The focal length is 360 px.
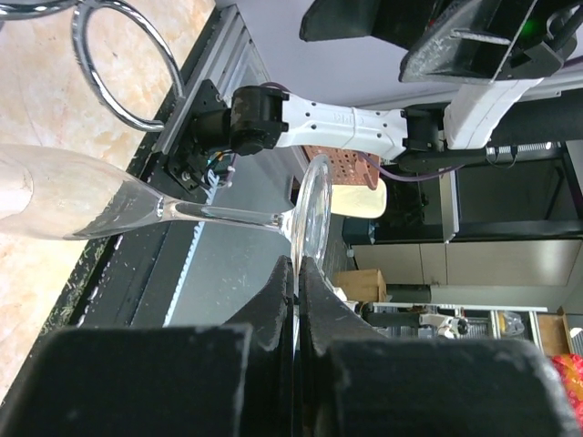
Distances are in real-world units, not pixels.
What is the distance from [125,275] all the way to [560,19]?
1.628 ft

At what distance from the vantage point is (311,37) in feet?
0.681

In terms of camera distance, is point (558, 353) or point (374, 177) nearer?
point (374, 177)

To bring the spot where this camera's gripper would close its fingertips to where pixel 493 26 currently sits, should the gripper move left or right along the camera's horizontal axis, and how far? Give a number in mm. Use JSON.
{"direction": "right", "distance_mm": 111}

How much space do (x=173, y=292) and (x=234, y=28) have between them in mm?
520

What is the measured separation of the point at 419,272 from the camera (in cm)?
450.2

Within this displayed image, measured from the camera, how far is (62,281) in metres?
0.354

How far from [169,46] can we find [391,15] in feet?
1.276

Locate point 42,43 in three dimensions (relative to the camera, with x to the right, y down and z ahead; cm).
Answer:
(-25.0, -17.3, 34.6)

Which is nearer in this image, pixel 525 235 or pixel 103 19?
pixel 103 19

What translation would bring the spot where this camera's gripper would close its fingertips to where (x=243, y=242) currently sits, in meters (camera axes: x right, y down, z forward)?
(-0.101, 0.026, 0.533)

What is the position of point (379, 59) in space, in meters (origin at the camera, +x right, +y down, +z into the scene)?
(0.175, -0.334, 0.742)

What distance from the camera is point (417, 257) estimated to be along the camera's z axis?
4263mm

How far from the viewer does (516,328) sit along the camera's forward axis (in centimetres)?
331.7

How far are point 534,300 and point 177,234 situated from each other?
15.294 feet

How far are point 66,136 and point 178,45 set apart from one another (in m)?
0.255

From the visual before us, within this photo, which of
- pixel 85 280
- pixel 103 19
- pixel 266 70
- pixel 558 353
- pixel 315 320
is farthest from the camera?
pixel 558 353

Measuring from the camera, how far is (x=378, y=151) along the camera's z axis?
1.748 ft

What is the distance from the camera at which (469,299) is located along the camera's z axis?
4.330m

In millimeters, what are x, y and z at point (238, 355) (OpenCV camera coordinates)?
(-6, 13, 34)

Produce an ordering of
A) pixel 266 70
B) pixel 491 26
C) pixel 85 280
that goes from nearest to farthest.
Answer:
pixel 491 26, pixel 85 280, pixel 266 70

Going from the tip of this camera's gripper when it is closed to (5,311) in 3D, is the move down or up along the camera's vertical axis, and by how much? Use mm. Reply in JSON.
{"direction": "down", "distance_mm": 61}

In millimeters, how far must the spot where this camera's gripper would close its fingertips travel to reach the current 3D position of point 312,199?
31

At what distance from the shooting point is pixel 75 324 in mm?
364

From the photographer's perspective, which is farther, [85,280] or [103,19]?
[103,19]

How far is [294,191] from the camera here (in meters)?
0.928

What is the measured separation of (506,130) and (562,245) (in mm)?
3798
